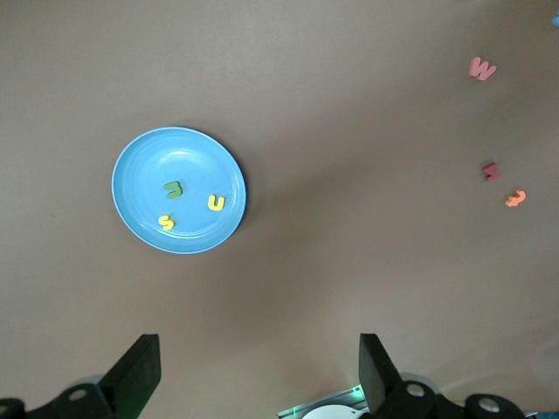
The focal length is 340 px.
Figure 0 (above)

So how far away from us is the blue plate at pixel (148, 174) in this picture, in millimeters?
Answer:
512 millimetres.
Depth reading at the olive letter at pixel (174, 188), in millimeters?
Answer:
516 millimetres.
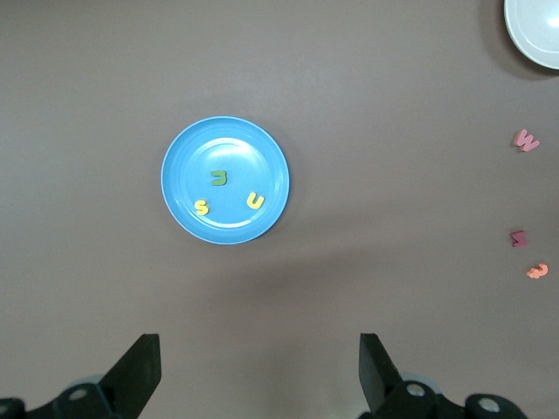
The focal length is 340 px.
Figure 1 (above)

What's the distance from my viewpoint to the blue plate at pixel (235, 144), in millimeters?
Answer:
528 millimetres.
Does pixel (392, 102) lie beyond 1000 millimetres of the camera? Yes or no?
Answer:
No.
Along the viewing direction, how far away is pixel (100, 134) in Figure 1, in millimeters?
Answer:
534 millimetres.
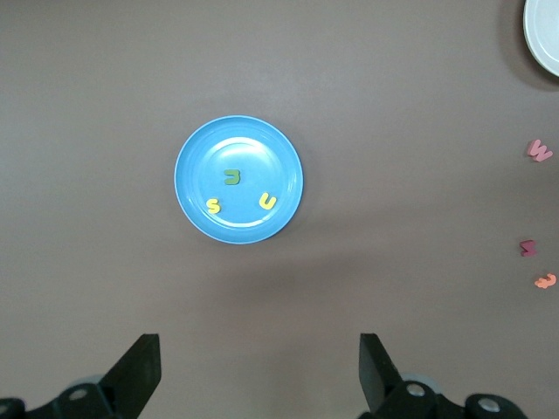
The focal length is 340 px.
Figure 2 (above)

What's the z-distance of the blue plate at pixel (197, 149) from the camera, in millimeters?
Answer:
526 millimetres.
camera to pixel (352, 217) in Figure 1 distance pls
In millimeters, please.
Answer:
552 millimetres.
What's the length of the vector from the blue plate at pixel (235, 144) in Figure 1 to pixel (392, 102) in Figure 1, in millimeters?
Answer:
248 millimetres.
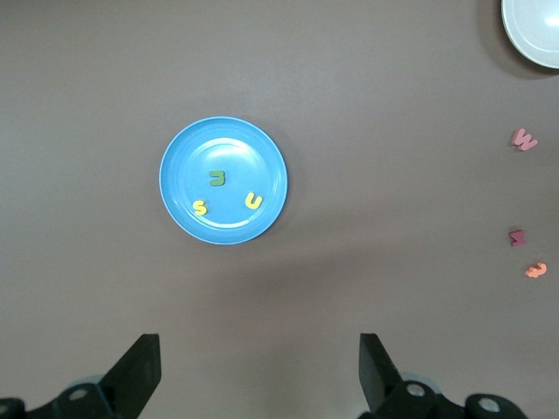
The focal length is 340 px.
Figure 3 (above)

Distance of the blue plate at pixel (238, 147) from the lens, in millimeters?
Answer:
529 millimetres.
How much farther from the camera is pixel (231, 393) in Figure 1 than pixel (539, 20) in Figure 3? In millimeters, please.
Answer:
127 millimetres.
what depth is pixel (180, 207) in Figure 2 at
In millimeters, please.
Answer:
553 millimetres.
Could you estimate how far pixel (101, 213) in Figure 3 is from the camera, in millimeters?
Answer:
557 millimetres.
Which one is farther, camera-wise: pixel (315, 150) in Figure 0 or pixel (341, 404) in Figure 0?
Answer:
Pixel (341, 404) in Figure 0.
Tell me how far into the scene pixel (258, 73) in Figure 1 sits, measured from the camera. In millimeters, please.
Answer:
513 millimetres.
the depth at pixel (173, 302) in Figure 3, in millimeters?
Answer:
584 millimetres.
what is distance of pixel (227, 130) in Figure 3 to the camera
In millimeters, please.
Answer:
521 millimetres.
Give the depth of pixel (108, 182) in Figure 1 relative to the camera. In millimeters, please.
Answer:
547 millimetres.
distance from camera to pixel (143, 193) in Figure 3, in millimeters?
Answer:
550 millimetres.
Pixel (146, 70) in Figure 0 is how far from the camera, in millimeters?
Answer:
466 millimetres.
